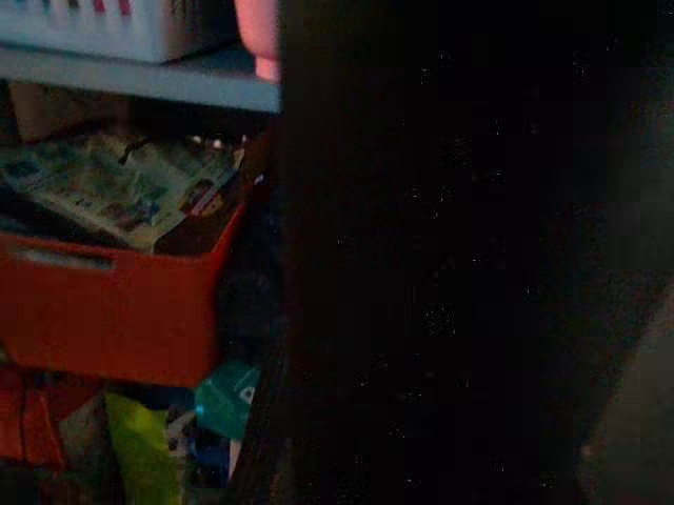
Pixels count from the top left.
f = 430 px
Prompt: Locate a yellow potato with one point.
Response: no yellow potato visible

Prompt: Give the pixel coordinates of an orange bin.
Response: 116,305

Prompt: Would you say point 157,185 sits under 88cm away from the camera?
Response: yes

